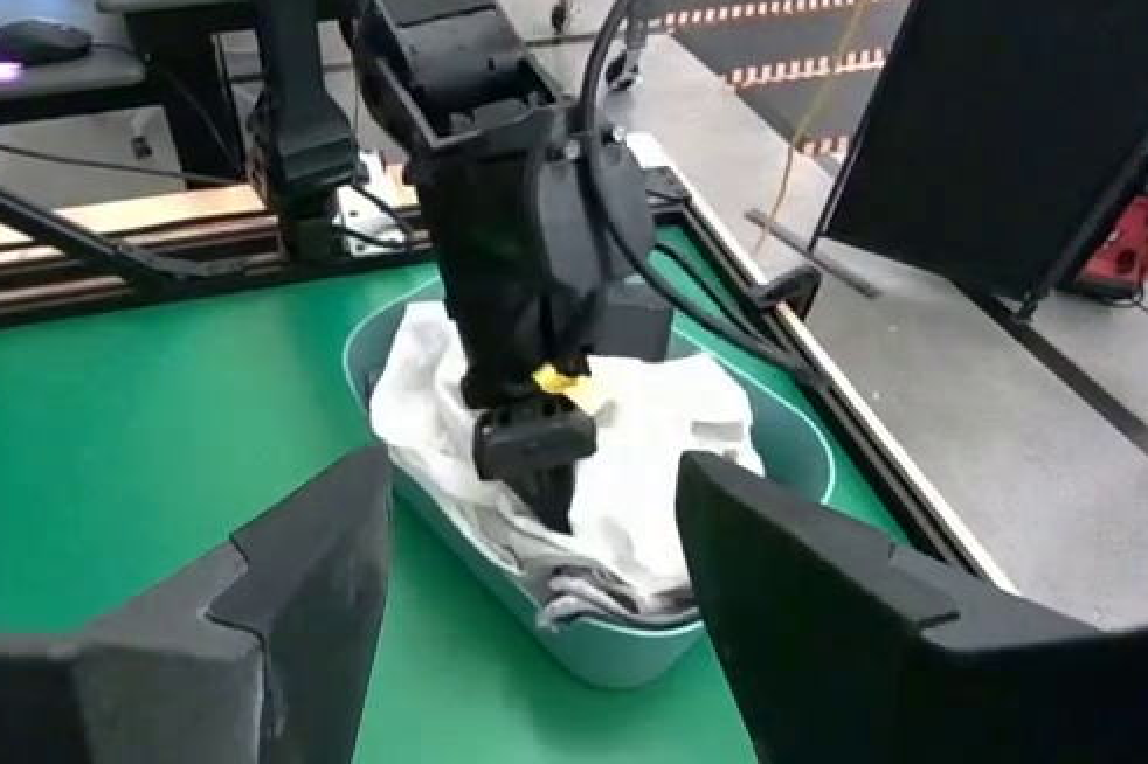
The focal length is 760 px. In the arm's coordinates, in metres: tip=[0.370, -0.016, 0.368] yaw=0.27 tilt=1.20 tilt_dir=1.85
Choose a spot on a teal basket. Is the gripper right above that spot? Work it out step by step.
Teal basket: pixel (798, 449)
Spot straight below the gripper: below the image
Offset right in the image: about 0.174 m
Offset up in the image: about 0.213 m
Image right, in the arm's axes = (cos(yaw), sin(yaw)) = (cos(0.27), sin(0.27)) = (0.964, 0.267)
Image up, in the arm's axes = (-sin(yaw), cos(yaw)) = (-0.267, 0.964)
Move = offset right * image right + offset up * image up = 0.174 * (0.964, 0.267) + 0.213 * (-0.267, 0.964) = (0.111, 0.252) m
Target = tip + move = (0.370, -0.016) + (0.111, 0.252) = (0.481, 0.236) m
Distance to move = sqrt(0.111^2 + 0.252^2) = 0.275 m
Lined up (within 0.02 m)? 0.275 >= 0.02, so no
